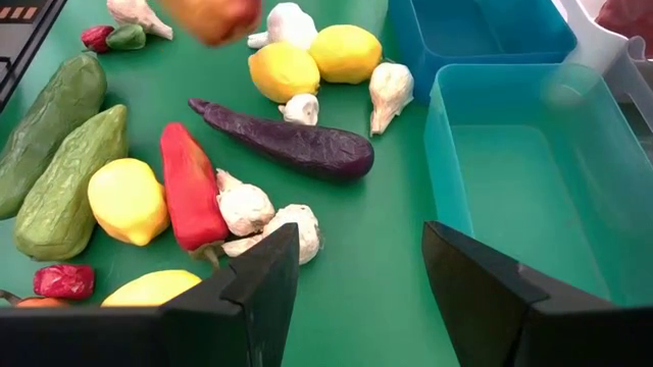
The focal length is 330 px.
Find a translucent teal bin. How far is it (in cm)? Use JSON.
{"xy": [541, 168], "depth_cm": 28.2}
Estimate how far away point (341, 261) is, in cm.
24.6
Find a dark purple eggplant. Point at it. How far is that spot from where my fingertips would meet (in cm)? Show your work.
Where the fingertips would meet: at (358, 240), depth ≈ 10.9 cm
Dark purple eggplant: at (330, 152), depth ≈ 25.4 cm
Forward = object depth - fingertip depth = 25.4 - 10.9 = 14.5 cm
Right of the fingertips ≈ -0.7 cm
Down from the fingertips ≈ -4.3 cm
Total distance = sqrt(forward^2 + right^2 + down^2) = sqrt(14.5^2 + (-0.7)^2 + (-4.3)^2) = 15.1 cm
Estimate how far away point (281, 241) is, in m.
0.090
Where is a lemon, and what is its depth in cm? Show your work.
Position in the image: (284, 71)
Edge pixels: (253, 80), (314, 62)
Apparent span = sqrt((314 - 253)^2 + (80 - 62)^2) = 64 px
Real span ≈ 5.8 cm
Distance from the camera = focal length * real span / apparent span = 330 * 5.8 / 64 = 29.9 cm
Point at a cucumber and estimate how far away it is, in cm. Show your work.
Position in the image: (55, 220)
Edge pixels: (39, 259), (104, 111)
Apparent span = sqrt((104 - 39)^2 + (259 - 111)^2) = 162 px
Real span ≈ 11.9 cm
Distance from the camera = focal length * real span / apparent span = 330 * 11.9 / 162 = 24.2 cm
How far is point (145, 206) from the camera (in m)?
0.227
